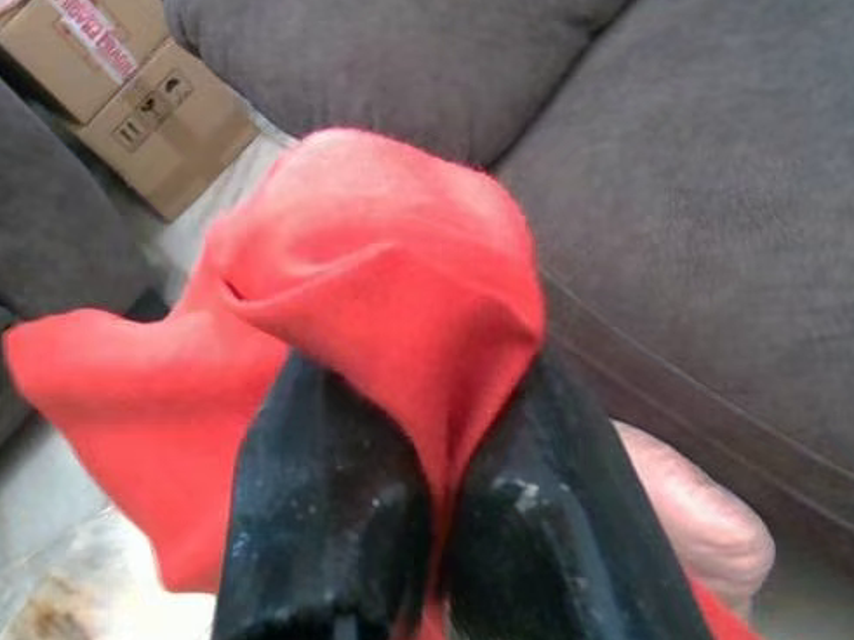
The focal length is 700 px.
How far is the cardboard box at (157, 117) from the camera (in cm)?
120.5
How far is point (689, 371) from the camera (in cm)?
35.6
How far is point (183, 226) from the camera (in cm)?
124.8
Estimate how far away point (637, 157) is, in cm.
38.3
